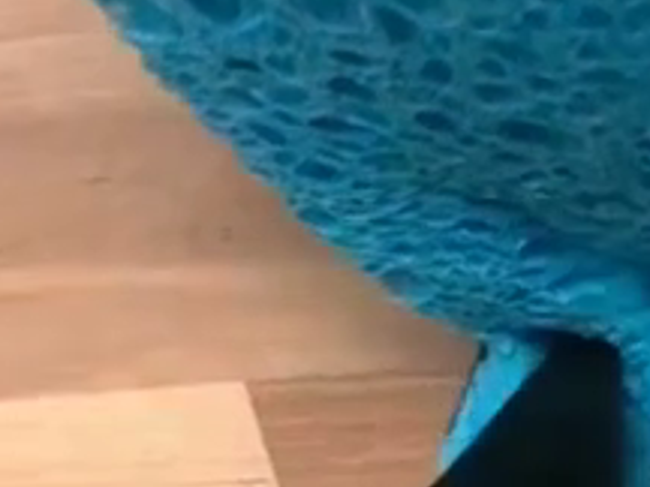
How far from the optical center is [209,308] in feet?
0.428

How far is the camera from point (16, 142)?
128mm

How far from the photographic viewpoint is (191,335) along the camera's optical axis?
133 mm

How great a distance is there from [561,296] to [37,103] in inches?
2.60

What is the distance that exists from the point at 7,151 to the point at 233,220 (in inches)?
1.09

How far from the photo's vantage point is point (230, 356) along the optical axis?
13.3cm

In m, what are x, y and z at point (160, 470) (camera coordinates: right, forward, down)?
(-0.021, 0.142, 0.030)

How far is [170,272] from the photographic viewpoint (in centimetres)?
13.0

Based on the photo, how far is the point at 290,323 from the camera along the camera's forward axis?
0.423 feet

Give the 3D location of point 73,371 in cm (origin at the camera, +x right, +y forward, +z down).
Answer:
(-3.1, 13.9, 1.6)

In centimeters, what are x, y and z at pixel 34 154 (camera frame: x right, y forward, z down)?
(-3.3, 12.8, -1.1)

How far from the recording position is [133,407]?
13.9 cm

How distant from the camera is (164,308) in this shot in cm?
13.2

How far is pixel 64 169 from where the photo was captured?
0.128 metres

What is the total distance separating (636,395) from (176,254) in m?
0.062
